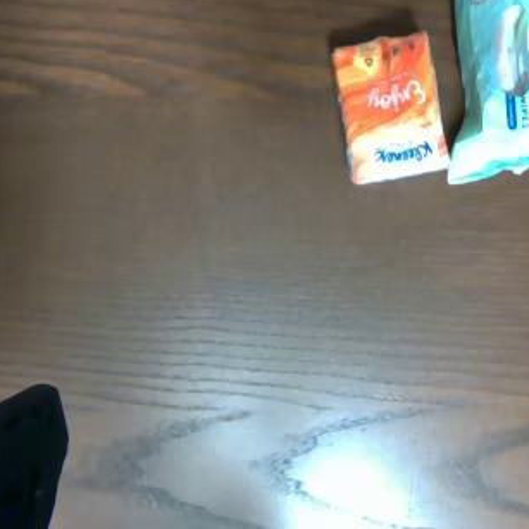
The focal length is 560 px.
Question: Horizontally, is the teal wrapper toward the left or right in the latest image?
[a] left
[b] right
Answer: b

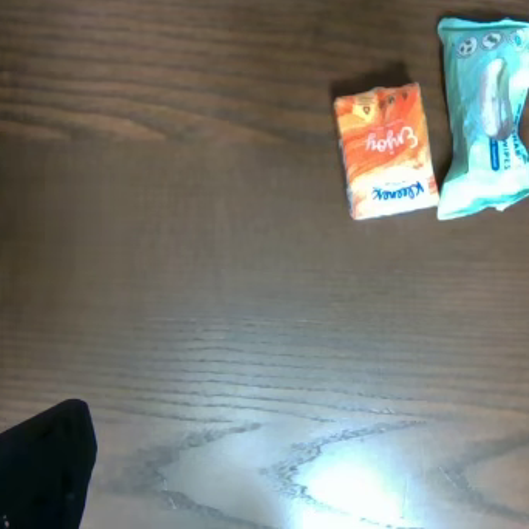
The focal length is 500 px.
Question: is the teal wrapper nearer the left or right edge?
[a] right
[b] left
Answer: a

